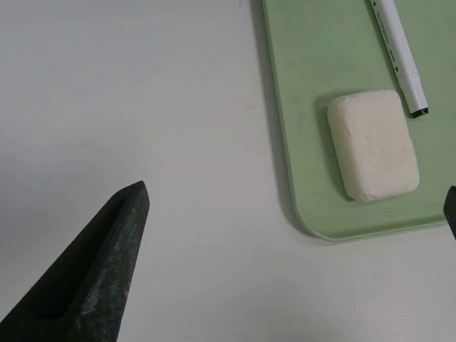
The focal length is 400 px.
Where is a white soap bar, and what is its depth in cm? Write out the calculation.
Pixel: (374, 146)
Endpoints: (360, 92), (386, 196)
Size in pixels = sqrt((386 - 360)**2 + (196 - 92)**2) = 107 px
Physical size ~ 8.4 cm
Depth = focal length * physical size / size in pixels = 400 * 8.4 / 107 = 31.4 cm
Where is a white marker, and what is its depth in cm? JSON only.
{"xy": [412, 89], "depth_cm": 34.4}
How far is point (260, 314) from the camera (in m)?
0.299
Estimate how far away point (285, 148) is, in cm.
31.5
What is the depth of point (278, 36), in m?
0.326
